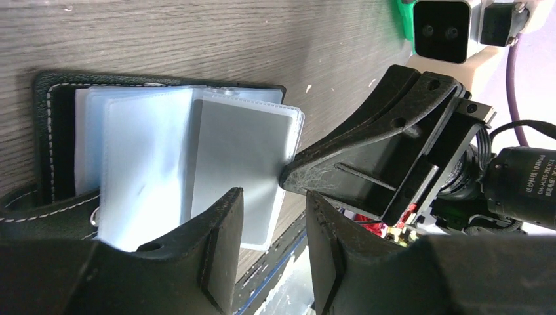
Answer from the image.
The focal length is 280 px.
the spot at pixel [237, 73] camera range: 172 mm
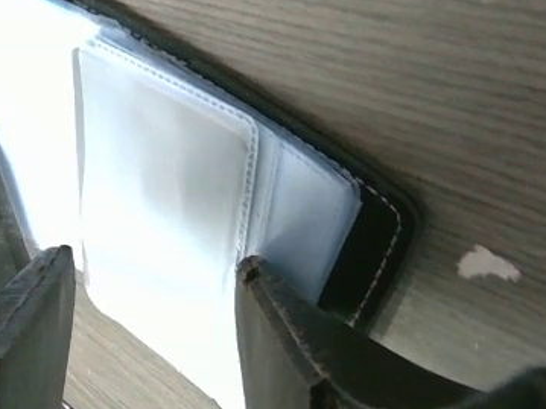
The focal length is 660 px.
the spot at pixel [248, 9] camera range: 126 mm
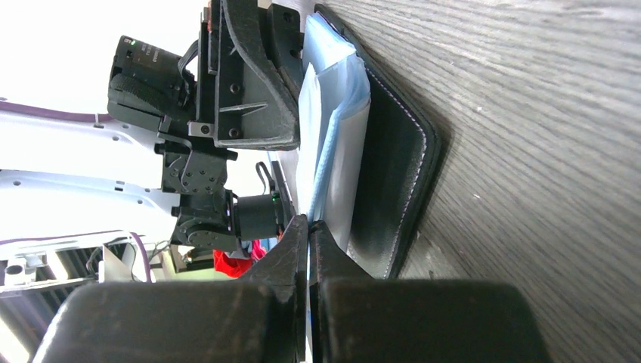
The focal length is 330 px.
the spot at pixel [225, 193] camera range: 448 mm
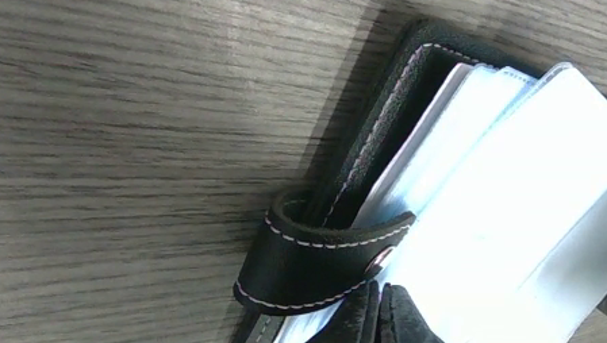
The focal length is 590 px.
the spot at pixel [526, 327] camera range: 184 mm
